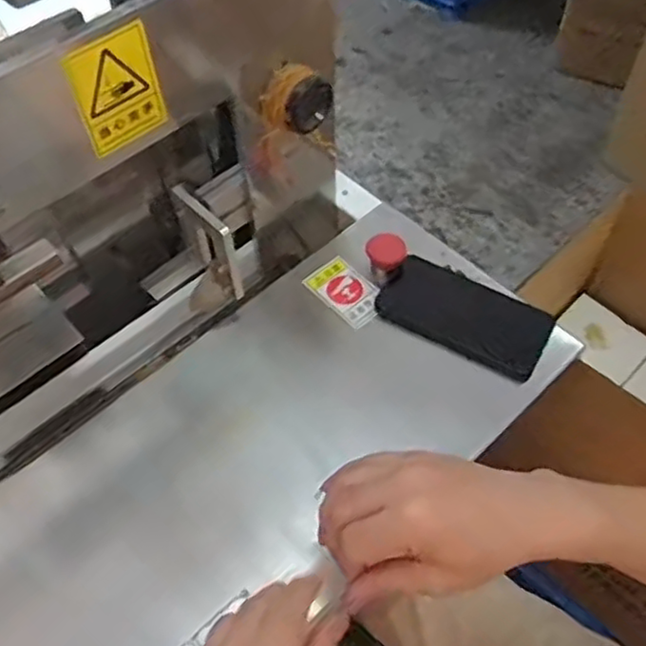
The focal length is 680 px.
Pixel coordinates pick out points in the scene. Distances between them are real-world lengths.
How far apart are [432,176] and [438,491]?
5.004 ft

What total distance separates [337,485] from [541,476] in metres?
0.125

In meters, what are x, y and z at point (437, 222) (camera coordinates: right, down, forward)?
(0.293, -0.257, 1.737)

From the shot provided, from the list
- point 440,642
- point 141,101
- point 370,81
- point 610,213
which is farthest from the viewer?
point 370,81

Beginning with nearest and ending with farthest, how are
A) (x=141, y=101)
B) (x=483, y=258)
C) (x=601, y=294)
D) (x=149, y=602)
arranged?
(x=141, y=101) < (x=149, y=602) < (x=601, y=294) < (x=483, y=258)

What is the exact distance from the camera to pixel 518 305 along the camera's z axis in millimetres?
643

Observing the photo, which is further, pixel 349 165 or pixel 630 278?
pixel 349 165

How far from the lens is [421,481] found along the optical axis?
0.383m

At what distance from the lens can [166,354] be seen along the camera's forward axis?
2.158 ft

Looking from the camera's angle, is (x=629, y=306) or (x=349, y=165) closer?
(x=629, y=306)

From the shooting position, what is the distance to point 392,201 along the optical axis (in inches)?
70.78

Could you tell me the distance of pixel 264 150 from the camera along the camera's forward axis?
0.689m

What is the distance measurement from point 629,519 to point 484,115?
1.702m

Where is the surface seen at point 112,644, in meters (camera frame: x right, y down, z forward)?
(-0.158, 0.241, 0.508)

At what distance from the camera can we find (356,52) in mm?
2182

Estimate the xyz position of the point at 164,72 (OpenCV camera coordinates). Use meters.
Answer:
(-0.218, -0.344, 0.933)

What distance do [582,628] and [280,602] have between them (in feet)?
1.420

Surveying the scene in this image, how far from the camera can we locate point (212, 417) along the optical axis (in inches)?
30.10

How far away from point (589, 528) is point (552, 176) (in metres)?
1.530

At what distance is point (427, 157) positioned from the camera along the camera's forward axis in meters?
1.856

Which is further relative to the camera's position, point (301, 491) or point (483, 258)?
point (483, 258)

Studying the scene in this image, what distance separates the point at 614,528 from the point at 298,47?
0.992 m

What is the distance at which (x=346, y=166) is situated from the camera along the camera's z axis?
5.988 ft
